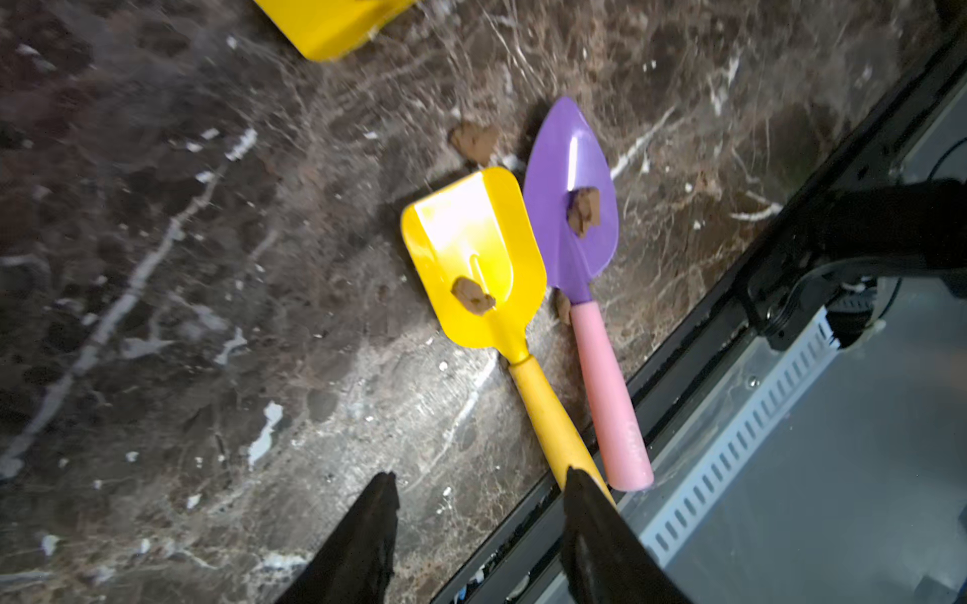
Which way must the yellow plastic trowel near 327,28 move to reach the purple trowel near 569,164, left or right? right
Camera directions only: what left/right, up/down and forward/back move takes the purple trowel near 569,164 to the yellow hand trowel near 468,235? In mm, please. Positive means left and up and forward. 61, -43, -14
Going by the picture alone, is the purple trowel near 569,164 up or down from the yellow plastic trowel near 327,28? One word. down
